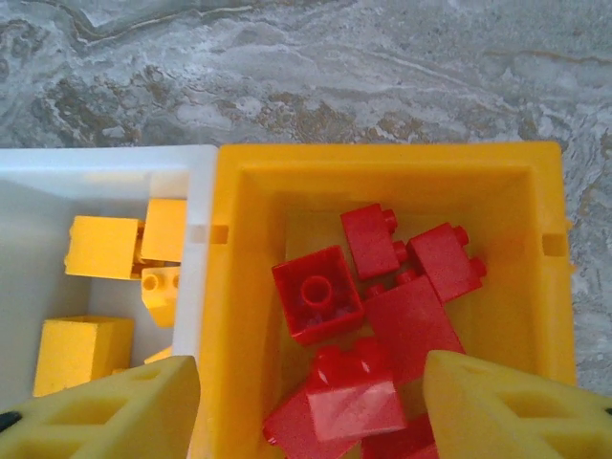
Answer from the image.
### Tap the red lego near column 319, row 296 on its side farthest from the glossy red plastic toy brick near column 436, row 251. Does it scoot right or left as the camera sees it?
right

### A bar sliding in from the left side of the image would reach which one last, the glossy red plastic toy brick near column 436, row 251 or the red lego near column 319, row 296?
the glossy red plastic toy brick

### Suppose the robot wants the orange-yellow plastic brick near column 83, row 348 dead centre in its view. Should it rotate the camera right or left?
left

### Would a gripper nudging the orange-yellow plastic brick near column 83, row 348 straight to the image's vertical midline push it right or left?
right

